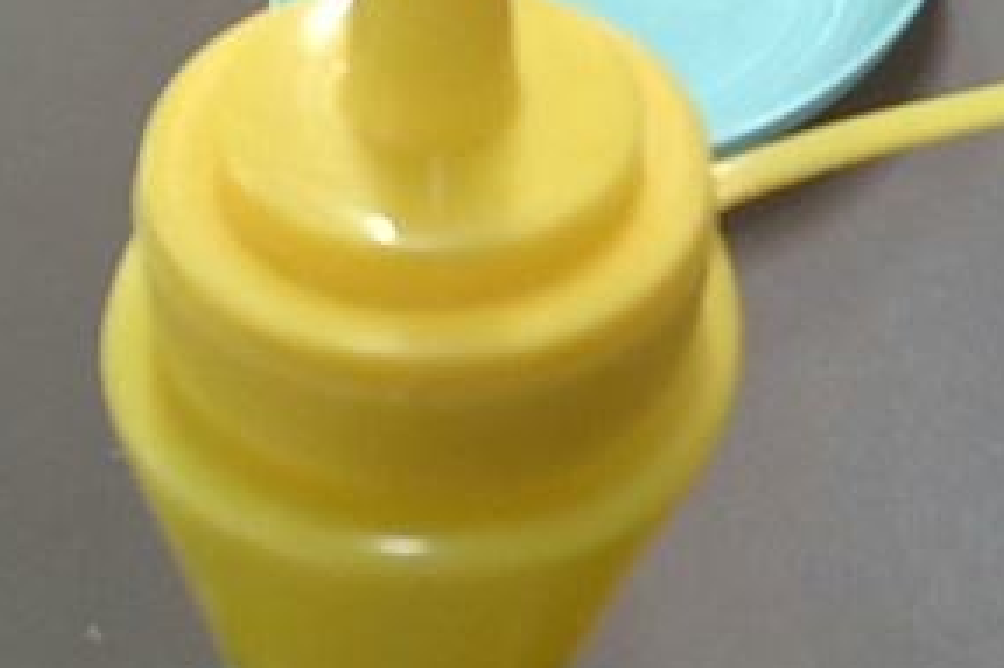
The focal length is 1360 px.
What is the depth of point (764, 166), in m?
0.33
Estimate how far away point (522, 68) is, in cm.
9.5
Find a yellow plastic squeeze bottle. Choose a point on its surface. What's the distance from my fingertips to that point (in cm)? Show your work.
Where the fingertips would meet: at (441, 628), depth: about 16.4 cm
Yellow plastic squeeze bottle: at (425, 323), depth: about 8.4 cm
Forward = object depth - fingertip depth = 8.4 - 16.4 = -8.0 cm
Right of the fingertips: about 0.4 cm
Down from the fingertips: about -4.8 cm
Straight-line distance = sqrt(forward^2 + right^2 + down^2) = sqrt((-8.0)^2 + 0.4^2 + (-4.8)^2) = 9.3 cm
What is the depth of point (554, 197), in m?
0.09
